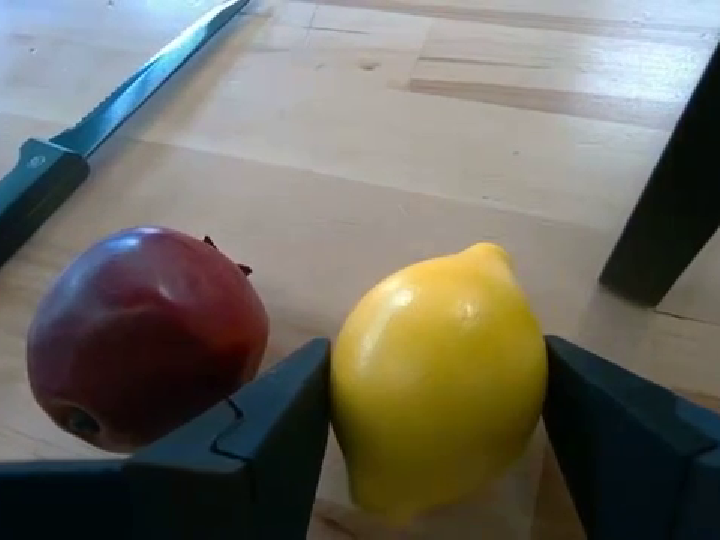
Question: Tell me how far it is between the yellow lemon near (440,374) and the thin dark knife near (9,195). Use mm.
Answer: 155 mm

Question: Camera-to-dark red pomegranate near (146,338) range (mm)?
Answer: 94 mm

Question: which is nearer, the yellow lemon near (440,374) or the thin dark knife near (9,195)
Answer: the yellow lemon

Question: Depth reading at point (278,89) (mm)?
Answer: 189 mm

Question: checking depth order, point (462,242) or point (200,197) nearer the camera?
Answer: point (462,242)

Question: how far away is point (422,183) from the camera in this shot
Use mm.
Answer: 156 mm

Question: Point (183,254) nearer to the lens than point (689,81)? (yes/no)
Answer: yes

